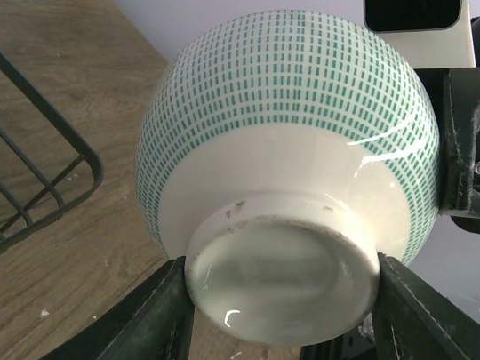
Does the bowl measure less than 0.062 meters from side to side? Answer in JSON.
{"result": false}

Depth reading at the bowl? Give it in metres. Answer in JSON.
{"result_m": 0.081}

